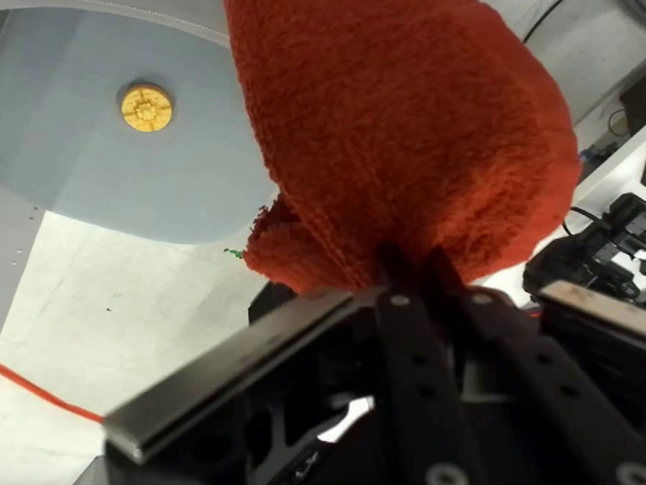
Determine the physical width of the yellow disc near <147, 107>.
The yellow disc near <147, 107>: about 7.6 cm.
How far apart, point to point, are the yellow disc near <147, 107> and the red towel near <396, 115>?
About 69.5 cm apart.
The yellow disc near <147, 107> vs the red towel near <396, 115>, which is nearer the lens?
The red towel is in front.
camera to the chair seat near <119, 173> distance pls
It's roughly 87.0 cm from the lens.
